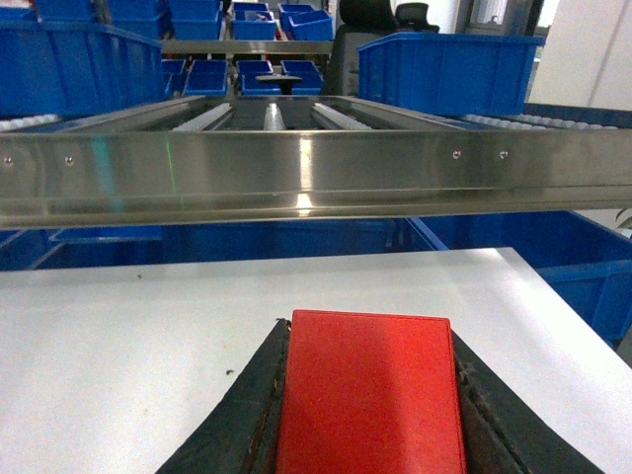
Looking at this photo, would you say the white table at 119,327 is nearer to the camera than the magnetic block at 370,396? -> nope
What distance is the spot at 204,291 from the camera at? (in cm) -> 46
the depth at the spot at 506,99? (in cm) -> 92
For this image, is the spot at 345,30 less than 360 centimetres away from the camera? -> yep
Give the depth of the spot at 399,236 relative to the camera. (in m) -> 0.84
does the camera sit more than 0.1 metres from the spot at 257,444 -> nope
